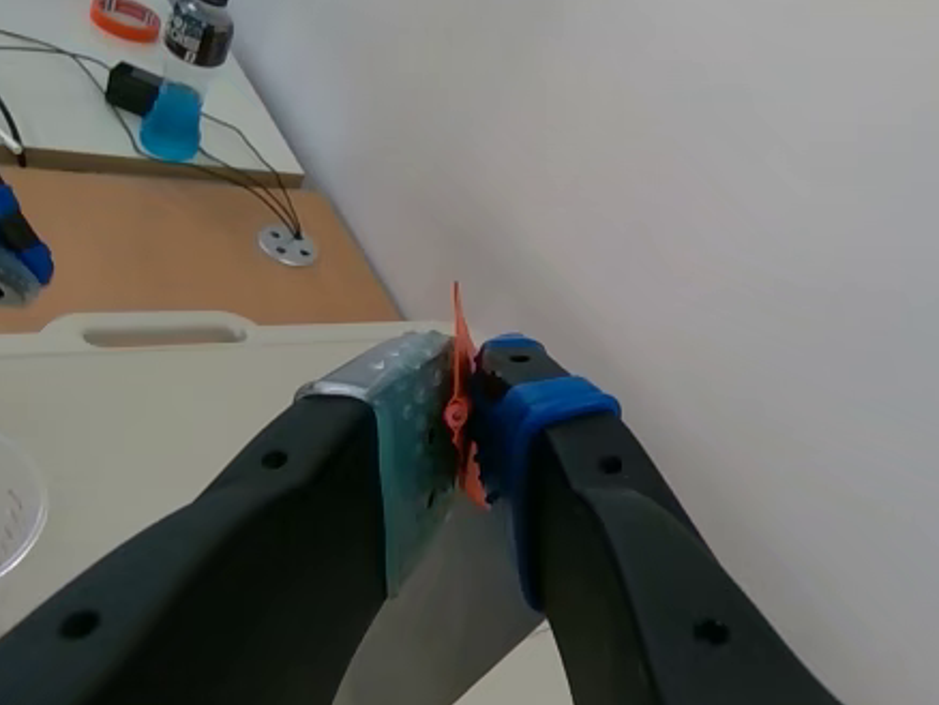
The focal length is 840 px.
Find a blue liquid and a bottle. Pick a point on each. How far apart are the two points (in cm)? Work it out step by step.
Blue liquid: at (172, 127), depth ~ 100.8 cm
Bottle: at (200, 28), depth ~ 92.6 cm
Offset in the image plane ~ 11.1 cm
Depth offset = 100.8 - 92.6 = 8.2 cm
Straight-line distance = sqrt(offset in the image plane**2 + depth offset**2) = sqrt(11.1**2 + 8.2**2) = 13.8 cm
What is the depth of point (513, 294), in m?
0.905
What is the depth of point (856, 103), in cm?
62.6
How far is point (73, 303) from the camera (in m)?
0.799
